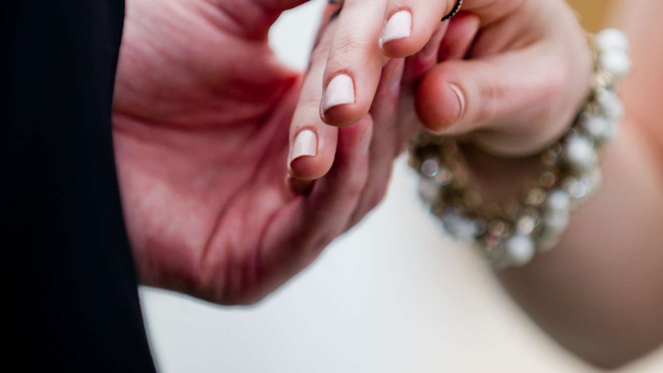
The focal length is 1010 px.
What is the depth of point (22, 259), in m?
0.171
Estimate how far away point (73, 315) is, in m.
0.176
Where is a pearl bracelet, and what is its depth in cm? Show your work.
Position in the image: (552, 182)
Opposite edges: (452, 236), (631, 68)
Size in the image = √((631 - 452)² + (236 - 68)²) = 245 px
Actual size ≈ 6.5 cm
Distance from the camera = focal length × actual size / size in the image = 1010 × 6.5 / 245 = 26.8 cm
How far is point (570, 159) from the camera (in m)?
0.264
